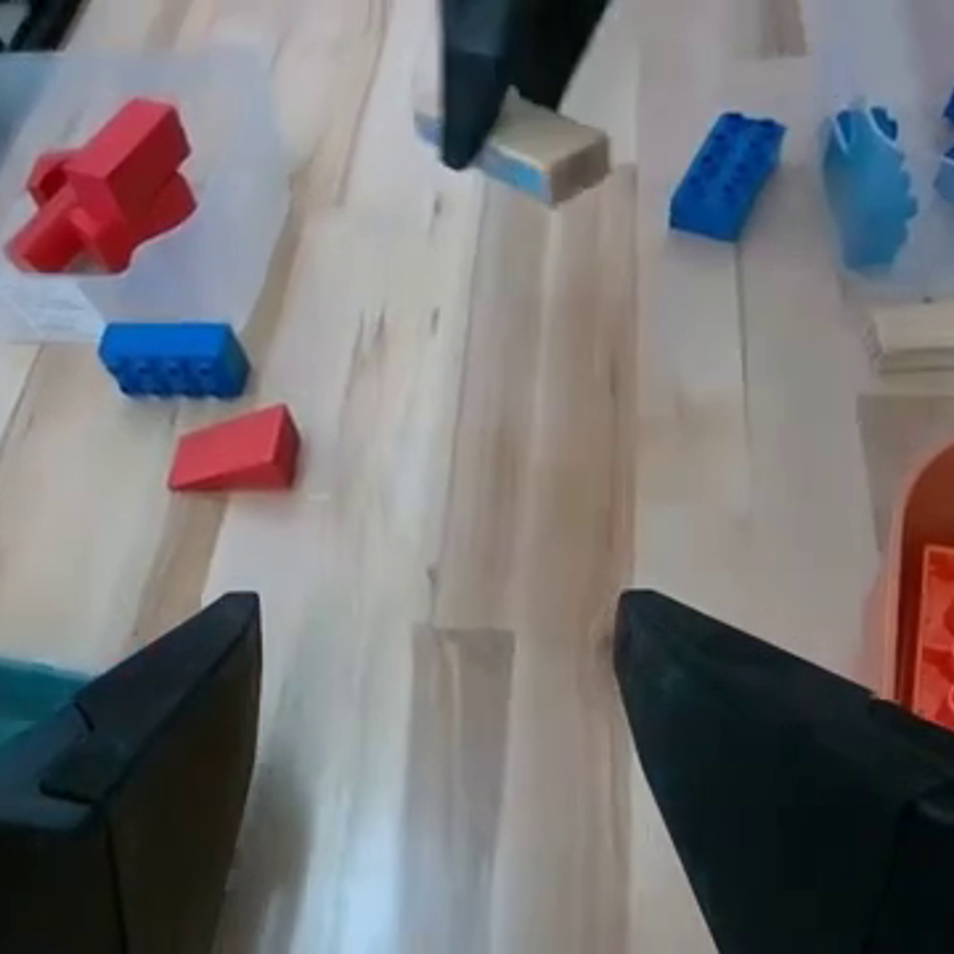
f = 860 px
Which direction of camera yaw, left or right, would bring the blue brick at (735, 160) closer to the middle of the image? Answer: right
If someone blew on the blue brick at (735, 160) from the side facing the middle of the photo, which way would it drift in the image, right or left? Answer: right
